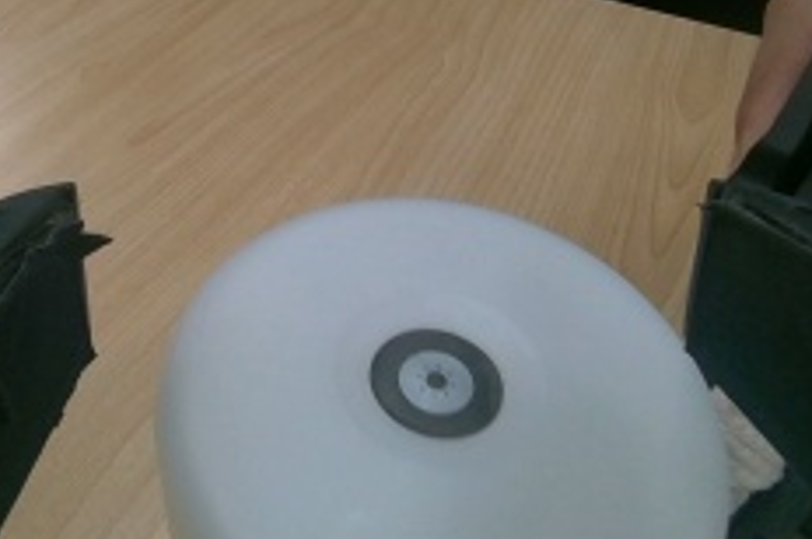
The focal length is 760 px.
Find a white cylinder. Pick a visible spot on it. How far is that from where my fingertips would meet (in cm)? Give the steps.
Where the fingertips would meet: at (373, 222), depth: about 11.2 cm
White cylinder: at (442, 428), depth: about 10.3 cm
Forward = object depth - fingertip depth = 10.3 - 11.2 = -0.9 cm
Right of the fingertips: about 0.8 cm
Down from the fingertips: about 2.7 cm
Distance = sqrt(forward^2 + right^2 + down^2) = sqrt((-0.9)^2 + 0.8^2 + 2.7^2) = 3.0 cm
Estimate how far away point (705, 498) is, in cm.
9.7
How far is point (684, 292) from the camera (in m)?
0.289
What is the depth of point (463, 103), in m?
0.384
